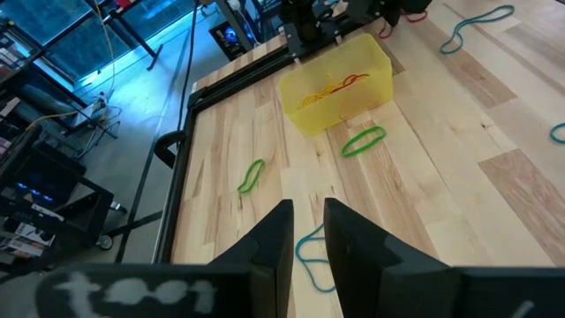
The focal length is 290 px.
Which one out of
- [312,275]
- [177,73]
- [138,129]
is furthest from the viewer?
[177,73]

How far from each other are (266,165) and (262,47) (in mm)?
470

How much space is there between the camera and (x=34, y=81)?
3.499 metres

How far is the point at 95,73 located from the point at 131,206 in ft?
10.402

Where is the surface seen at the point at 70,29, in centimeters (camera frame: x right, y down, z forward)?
(-283.5, -174.9, 374.2)

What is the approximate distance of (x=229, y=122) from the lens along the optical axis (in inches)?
26.79

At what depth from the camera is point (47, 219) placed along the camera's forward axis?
1.798 m

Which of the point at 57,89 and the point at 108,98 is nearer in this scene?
the point at 57,89

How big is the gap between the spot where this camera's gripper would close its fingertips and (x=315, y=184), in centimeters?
34.1

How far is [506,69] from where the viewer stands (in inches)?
16.18

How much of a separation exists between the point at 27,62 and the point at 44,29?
24.32 inches

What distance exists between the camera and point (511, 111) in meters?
0.368

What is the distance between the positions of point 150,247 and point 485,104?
1.950 m

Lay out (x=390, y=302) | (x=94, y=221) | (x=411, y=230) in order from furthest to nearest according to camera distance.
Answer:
(x=94, y=221) → (x=411, y=230) → (x=390, y=302)

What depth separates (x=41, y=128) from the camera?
1.723 metres

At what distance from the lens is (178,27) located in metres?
4.502

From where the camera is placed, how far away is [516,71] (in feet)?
1.312

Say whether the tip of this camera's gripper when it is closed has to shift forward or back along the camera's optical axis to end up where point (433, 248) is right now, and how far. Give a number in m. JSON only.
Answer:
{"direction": "forward", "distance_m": 0.206}

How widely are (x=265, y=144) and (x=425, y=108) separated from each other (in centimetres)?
28.9

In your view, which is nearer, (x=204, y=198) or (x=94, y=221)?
(x=204, y=198)

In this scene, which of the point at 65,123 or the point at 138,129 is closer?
the point at 138,129

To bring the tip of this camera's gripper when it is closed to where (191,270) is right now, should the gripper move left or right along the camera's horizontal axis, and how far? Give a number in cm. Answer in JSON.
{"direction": "left", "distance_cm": 2.2}

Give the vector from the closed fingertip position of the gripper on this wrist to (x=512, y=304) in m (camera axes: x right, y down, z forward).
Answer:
(0.020, 0.000, -0.072)

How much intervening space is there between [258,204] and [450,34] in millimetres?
457

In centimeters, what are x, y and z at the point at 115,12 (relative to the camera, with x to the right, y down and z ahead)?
(-226.5, -199.4, 378.5)

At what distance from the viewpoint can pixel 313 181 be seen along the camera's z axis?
0.452 m

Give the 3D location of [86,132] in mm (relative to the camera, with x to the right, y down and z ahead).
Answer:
(-2624, -383, 3748)
